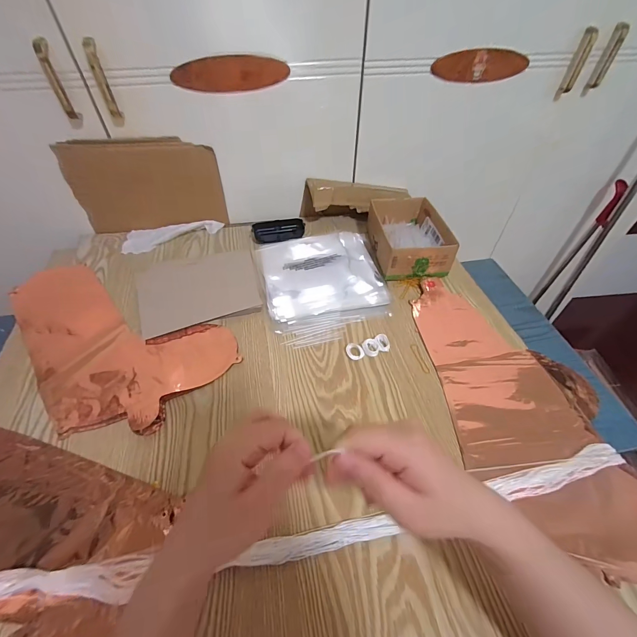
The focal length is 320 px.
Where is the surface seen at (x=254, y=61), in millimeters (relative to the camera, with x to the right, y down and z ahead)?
(-109, -438, 545)

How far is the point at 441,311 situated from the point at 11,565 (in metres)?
0.622

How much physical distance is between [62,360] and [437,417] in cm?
54.7

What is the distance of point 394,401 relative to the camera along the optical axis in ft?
1.450

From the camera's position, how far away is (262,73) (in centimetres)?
56.0

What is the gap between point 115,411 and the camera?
0.423m

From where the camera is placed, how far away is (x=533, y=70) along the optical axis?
0.695 meters

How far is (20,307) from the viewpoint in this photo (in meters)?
0.549

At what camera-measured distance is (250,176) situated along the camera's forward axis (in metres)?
0.681

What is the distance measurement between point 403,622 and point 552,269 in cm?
114.1

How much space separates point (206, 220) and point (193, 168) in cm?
10.8

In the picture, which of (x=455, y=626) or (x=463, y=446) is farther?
(x=463, y=446)

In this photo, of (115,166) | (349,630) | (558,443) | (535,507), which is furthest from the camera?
(115,166)

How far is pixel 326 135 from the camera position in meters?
0.668

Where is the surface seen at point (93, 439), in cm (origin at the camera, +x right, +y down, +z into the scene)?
(-28.3, 15.2, 40.3)

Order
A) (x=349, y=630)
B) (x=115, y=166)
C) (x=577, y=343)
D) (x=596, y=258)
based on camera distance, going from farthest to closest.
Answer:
(x=577, y=343) > (x=596, y=258) > (x=115, y=166) > (x=349, y=630)

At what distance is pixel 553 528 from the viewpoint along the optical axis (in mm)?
357

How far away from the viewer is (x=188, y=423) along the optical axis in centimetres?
41.8

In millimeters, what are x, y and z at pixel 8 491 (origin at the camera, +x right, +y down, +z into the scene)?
(-345, 192, 355)

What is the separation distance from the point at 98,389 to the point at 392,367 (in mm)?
418

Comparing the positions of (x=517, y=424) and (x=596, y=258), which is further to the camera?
(x=596, y=258)

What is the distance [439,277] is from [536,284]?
716 millimetres

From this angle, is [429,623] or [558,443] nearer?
[429,623]
